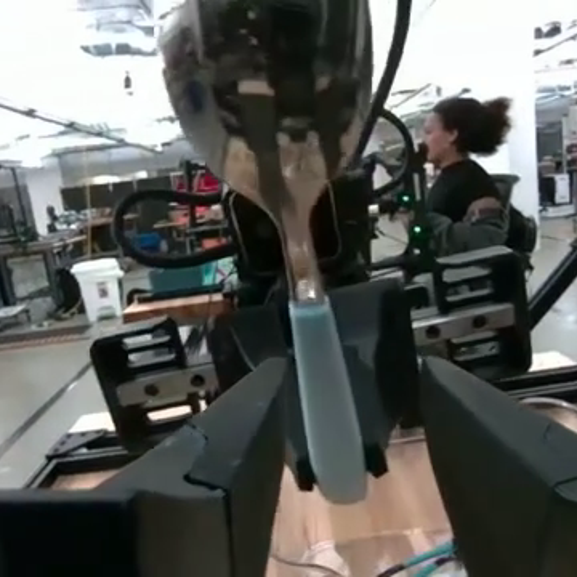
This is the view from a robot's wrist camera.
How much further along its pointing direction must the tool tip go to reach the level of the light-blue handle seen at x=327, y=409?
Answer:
around 1.6 centimetres
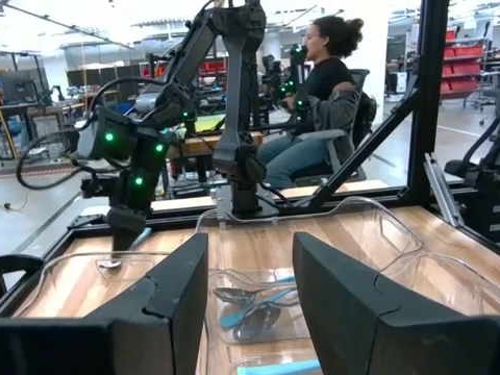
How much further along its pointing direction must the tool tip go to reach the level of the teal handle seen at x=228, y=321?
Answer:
around 25.0 centimetres
